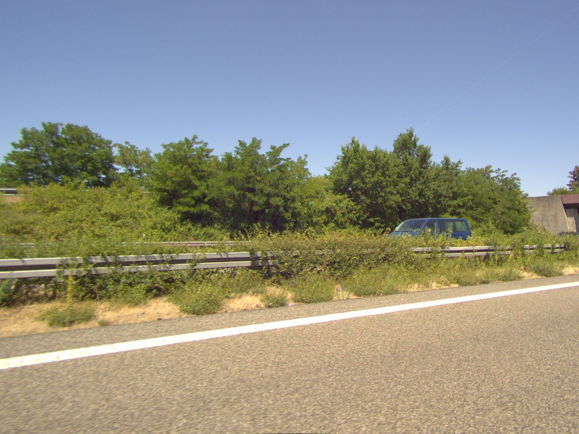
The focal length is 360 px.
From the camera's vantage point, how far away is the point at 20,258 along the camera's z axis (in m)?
5.96

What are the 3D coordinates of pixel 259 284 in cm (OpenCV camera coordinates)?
(-61, 133, 733)

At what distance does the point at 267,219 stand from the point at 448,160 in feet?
95.8

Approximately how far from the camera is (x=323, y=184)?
41.6m

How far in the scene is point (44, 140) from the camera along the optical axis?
40544mm

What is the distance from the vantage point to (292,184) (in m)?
34.3

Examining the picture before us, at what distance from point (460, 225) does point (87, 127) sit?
136 feet

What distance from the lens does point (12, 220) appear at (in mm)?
26721

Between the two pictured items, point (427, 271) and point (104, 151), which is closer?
point (427, 271)

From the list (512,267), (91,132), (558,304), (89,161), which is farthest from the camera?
(89,161)

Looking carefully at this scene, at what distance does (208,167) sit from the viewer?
3297 centimetres

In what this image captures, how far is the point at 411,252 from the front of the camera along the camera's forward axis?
9.68 meters

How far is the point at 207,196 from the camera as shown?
31.3 m

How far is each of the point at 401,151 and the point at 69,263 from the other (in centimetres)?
4290

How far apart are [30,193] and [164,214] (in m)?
10.9

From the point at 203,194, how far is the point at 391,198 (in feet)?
67.6

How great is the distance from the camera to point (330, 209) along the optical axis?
3881cm

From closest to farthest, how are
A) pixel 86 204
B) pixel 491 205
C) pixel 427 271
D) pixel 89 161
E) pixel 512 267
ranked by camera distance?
pixel 427 271 → pixel 512 267 → pixel 86 204 → pixel 89 161 → pixel 491 205

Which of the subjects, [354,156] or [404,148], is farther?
[404,148]

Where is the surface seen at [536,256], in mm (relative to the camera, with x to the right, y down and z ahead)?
(7998, 1234, 11366)

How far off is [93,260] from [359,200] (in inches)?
1399

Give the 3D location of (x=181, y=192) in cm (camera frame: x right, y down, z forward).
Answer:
(-953, -211, 3156)

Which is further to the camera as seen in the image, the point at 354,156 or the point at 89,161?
the point at 89,161
